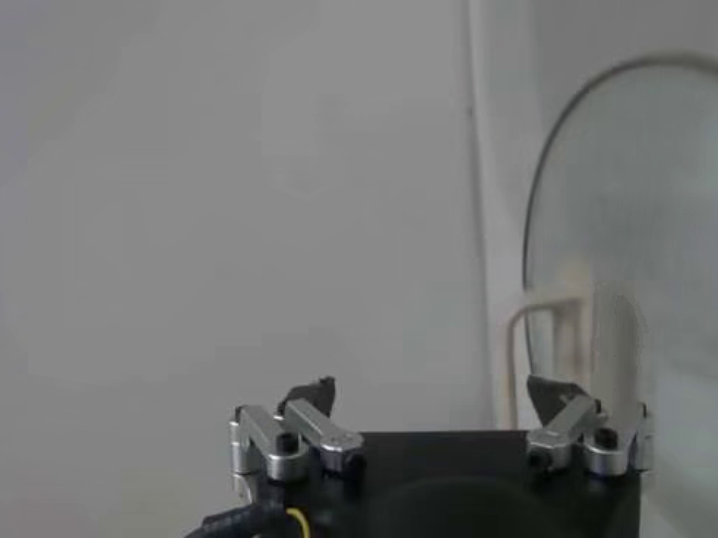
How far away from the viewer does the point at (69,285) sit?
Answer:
51.9cm
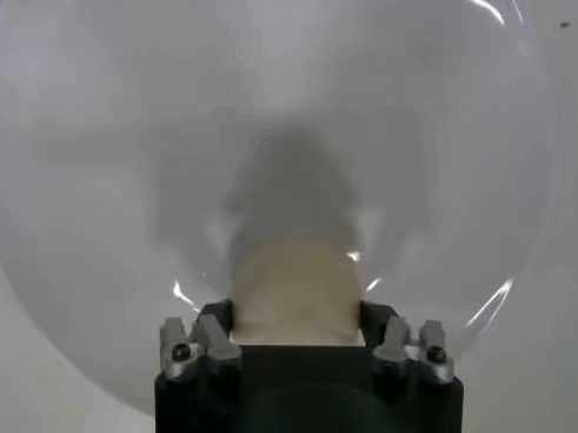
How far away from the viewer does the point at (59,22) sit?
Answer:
20.4cm
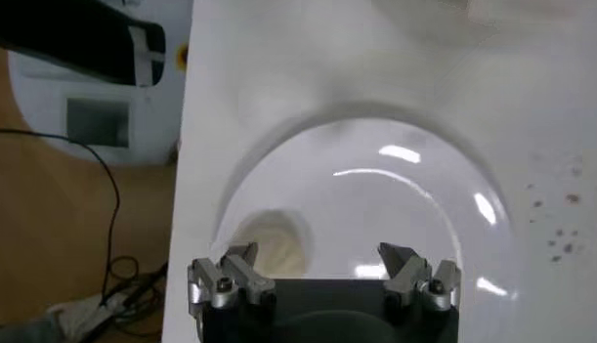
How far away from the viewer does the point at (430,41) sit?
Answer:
35.6cm
